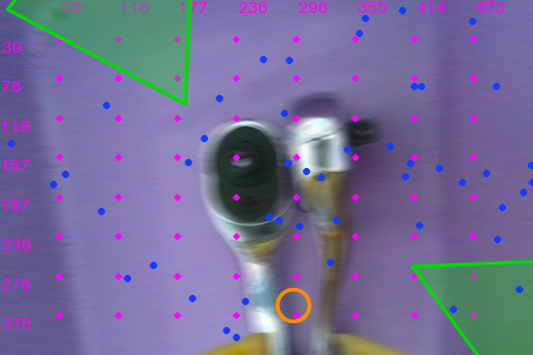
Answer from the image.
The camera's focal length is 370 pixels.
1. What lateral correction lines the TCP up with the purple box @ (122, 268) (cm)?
7.1 centimetres left
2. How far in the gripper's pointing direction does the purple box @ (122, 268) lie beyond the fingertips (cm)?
Approx. 5.3 centimetres
